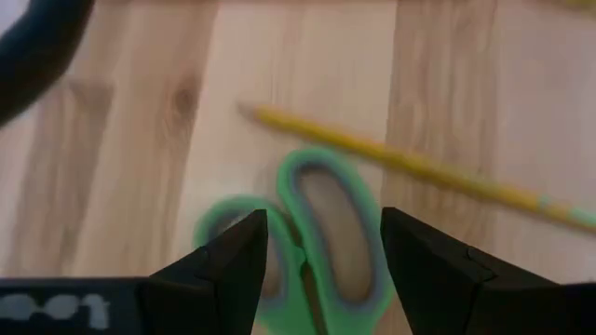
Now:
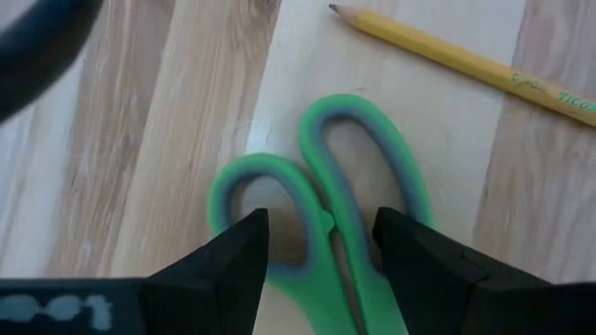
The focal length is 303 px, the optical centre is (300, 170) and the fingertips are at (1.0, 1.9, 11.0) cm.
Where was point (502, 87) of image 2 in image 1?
[380, 159]
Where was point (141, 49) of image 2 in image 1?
[80, 148]
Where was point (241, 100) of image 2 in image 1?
[170, 182]
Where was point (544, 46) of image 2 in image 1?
[408, 125]
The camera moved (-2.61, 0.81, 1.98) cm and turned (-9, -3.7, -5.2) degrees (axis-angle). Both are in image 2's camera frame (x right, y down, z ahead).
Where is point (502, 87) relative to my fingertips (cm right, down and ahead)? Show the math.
Match in image 1: (380, 159)
Lens distortion: small
Without the rotation = (380, 159) rotated by (9, 3.7, 5.2) degrees = (406, 119)
Parallax in x = 406 − 502 = -96 px
Pixels from centre = 406 − 300 = 106 px
Depth = (focal length × move right − pixels from centre × move ahead) / parallax = (303 × (-2.61) − 106 × 1.98) / (-96) = (-790.83 − 209.88) / (-96) = -1000.71 / (-96) = 10.4 cm
Right of the camera = (x − centre x) × depth / focal length = (502 − 300) × 10.4 / 303 = 6.9 cm
Down from the camera = (y − centre y) × depth / focal length = (87 − 170) × 10.4 / 303 = -2.8 cm
From the fingertips = (right, down, depth) − fingertips = (6.9, -2.8, 10.4) − (1.0, 1.9, 11.0) = (5.9, -4.7, -0.6) cm
Would the fingertips close on that exact spot? no
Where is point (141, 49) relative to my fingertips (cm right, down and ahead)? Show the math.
Match in image 1: (80, 148)
Lens distortion: small
Without the rotation = (80, 148) rotated by (9, 3.7, 5.2) degrees = (108, 82)
Parallax in x = 108 − 141 = -33 px
Pixels from centre = 108 − 300 = -192 px
Depth = (focal length × move right − pixels from centre × move ahead) / parallax = (303 × (-2.61) − (-192) × 1.98) / (-33) = (-790.83 − (-380.16)) / (-33) = -410.67 / (-33) = 12.4 cm
Right of the camera = (x − centre x) × depth / focal length = (141 − 300) × 12.4 / 303 = -6.5 cm
Down from the camera = (y − centre y) × depth / focal length = (49 − 170) × 12.4 / 303 = -5.0 cm
From the fingertips = (right, down, depth) − fingertips = (-6.5, -5.0, 12.4) − (1.0, 1.9, 11.0) = (-7.5, -6.9, 1.4) cm
Would the fingertips close on that exact spot? no
